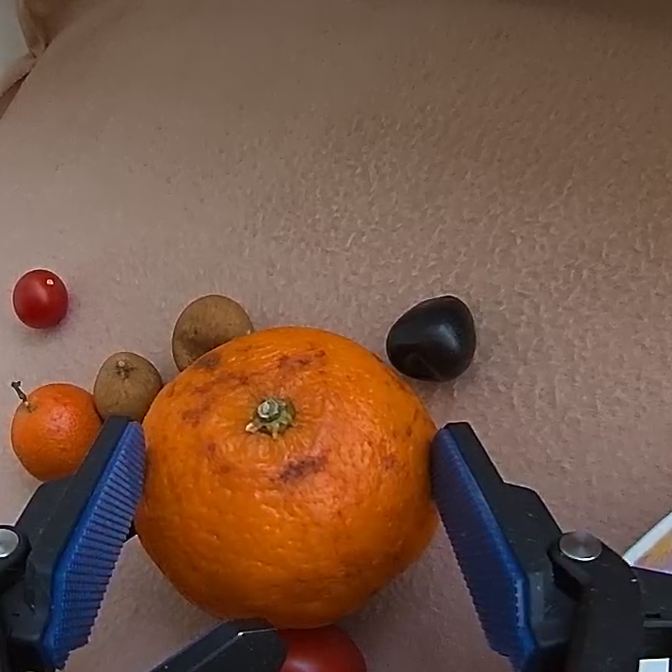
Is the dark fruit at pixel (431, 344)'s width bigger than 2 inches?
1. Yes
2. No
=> 2
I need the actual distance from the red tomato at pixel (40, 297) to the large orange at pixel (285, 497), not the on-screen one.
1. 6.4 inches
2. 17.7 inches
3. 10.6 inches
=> 1
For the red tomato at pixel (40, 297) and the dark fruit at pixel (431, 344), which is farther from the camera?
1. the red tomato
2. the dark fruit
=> 1
